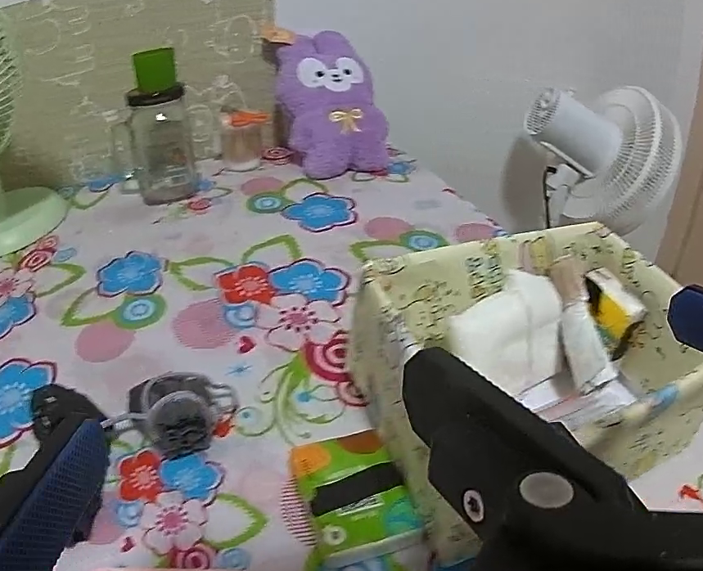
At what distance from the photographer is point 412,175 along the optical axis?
2.147 ft

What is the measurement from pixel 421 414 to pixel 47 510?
0.247 feet

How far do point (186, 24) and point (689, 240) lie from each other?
1272 mm

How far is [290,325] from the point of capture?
39.8 cm

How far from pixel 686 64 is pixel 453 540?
1.250 m

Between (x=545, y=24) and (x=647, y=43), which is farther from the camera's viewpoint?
(x=647, y=43)

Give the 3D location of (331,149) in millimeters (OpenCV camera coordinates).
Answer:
(-24, -172, 622)

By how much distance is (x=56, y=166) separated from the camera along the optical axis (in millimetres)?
628

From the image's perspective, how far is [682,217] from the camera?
113.2 cm

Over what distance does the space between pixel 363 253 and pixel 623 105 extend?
611 millimetres

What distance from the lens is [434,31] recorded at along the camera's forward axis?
0.737m

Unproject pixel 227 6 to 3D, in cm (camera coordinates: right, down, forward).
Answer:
(-16.7, -38.8, 60.7)

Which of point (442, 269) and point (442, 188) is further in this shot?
point (442, 188)

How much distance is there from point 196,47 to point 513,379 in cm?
59.5

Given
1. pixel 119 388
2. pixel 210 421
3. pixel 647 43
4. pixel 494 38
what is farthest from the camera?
pixel 647 43

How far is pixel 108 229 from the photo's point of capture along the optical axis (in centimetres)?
53.4

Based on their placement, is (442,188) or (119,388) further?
(442,188)

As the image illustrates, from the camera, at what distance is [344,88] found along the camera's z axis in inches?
24.59

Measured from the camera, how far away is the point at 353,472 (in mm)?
261

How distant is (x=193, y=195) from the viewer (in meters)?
0.600

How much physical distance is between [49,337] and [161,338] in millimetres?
107

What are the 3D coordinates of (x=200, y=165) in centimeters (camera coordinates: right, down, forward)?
(-21.6, -17.2, 68.8)

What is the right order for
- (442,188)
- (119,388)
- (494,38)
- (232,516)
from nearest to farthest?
(232,516) → (119,388) → (442,188) → (494,38)
